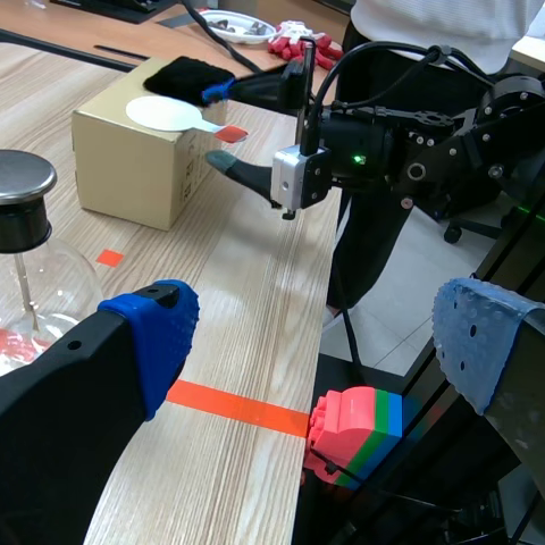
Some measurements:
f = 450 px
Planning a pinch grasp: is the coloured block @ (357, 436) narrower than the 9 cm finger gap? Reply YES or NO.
YES
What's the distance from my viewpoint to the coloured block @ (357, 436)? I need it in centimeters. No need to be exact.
Its depth is about 29 cm.
